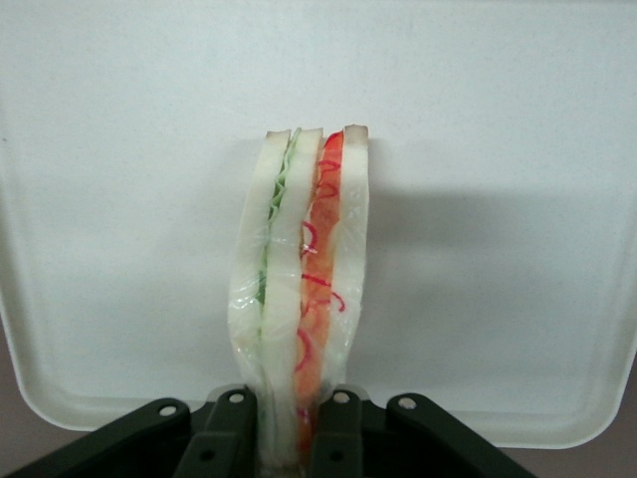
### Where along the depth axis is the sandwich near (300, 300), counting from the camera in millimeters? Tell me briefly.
Looks like 134 millimeters.

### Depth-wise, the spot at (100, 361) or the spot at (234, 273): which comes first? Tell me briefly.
the spot at (234, 273)

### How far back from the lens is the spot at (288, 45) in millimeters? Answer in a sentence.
Its depth is about 193 millimeters.

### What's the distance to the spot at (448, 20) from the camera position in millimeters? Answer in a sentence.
The spot at (448, 20) sits about 188 millimeters away.

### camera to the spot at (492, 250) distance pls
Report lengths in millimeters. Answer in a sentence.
The spot at (492, 250) sits about 221 millimeters away.

